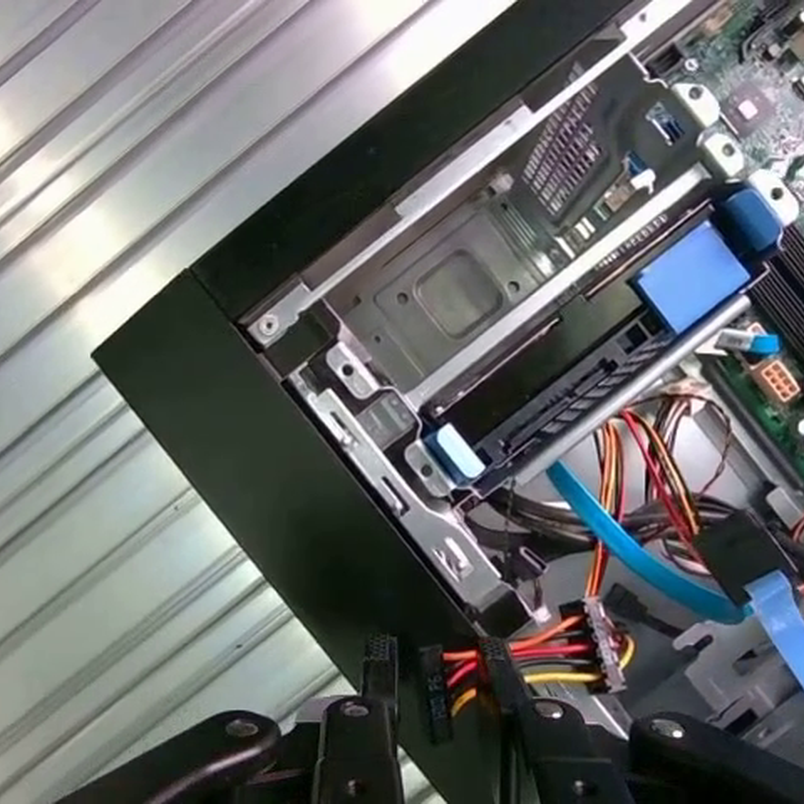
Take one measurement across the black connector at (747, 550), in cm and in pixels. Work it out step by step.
Real size ≈ 1.4 cm
Edge pixels: (712, 575), (770, 536)
Size in the image = √((770 - 712)² + (575 - 536)²) = 70 px
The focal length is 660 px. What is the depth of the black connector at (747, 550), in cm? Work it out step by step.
Depth = focal length · real size / size in the image = 660 · 1.4 / 70 = 13.2 cm
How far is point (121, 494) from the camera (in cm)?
35.8
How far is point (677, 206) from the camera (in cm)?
19.2
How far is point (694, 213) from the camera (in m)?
0.191
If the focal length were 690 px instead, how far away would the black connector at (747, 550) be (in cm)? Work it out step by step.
Depth = focal length · real size / size in the image = 690 · 1.4 / 70 = 13.8 cm
